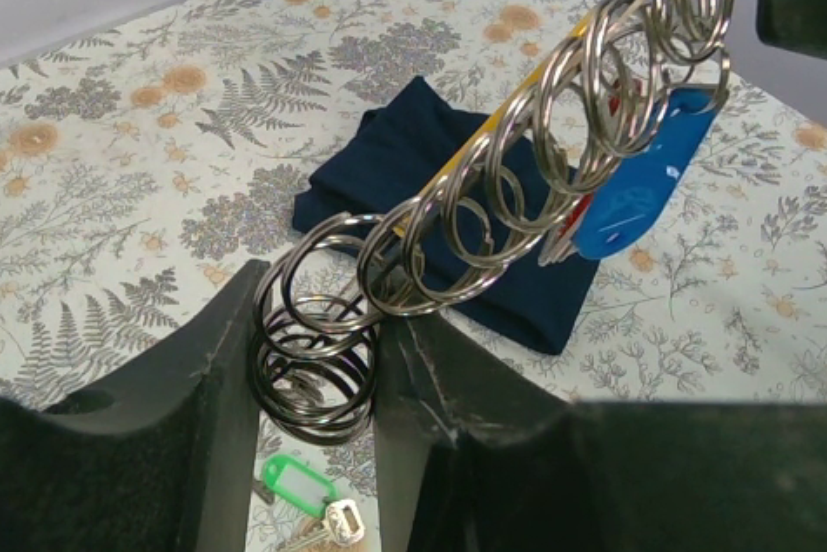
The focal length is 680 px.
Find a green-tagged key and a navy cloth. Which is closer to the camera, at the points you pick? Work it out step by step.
Green-tagged key: at (288, 477), depth ≈ 41.2 cm
Navy cloth: at (404, 141), depth ≈ 55.4 cm
Depths: 41.2 < 55.4
Answer: green-tagged key
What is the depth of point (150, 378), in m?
0.083
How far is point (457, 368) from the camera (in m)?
0.088
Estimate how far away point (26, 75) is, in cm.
64.1
